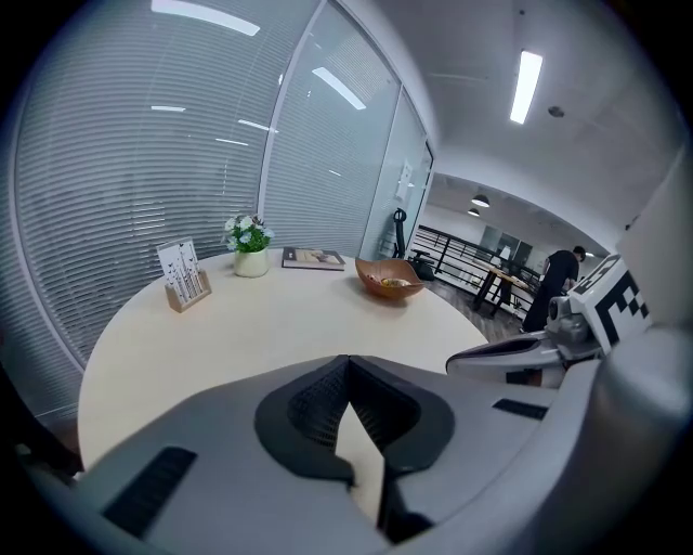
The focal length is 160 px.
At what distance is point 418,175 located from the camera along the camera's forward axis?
224.5 cm

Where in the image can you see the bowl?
(389,281)

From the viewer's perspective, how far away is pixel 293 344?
0.935 feet

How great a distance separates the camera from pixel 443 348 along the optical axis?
34.2 cm

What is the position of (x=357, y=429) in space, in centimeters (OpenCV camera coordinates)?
(1.6, 20.2, 17.1)

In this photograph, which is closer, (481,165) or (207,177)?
(207,177)

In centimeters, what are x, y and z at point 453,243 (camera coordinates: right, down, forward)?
(220.5, -70.5, 299.2)

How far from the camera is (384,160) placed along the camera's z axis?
4.435 feet

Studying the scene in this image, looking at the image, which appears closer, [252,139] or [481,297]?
[252,139]

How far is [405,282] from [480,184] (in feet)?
11.205

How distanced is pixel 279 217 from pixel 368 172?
2.952ft

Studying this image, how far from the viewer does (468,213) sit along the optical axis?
119.46 inches

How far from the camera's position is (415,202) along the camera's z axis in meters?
2.620

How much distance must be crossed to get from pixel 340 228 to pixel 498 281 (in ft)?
11.062

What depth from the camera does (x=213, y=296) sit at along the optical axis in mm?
339

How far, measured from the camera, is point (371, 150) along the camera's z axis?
1.147m

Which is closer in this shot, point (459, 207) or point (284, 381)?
point (284, 381)

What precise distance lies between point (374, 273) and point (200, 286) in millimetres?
538
